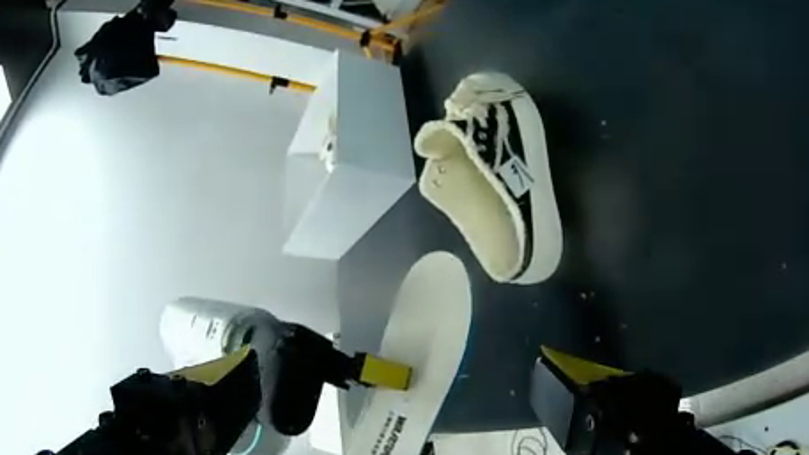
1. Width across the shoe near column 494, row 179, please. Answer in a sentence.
The width across the shoe near column 494, row 179 works out to 13.4 cm.
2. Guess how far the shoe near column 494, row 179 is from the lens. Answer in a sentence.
The distance between the lens and the shoe near column 494, row 179 is 32.6 cm.
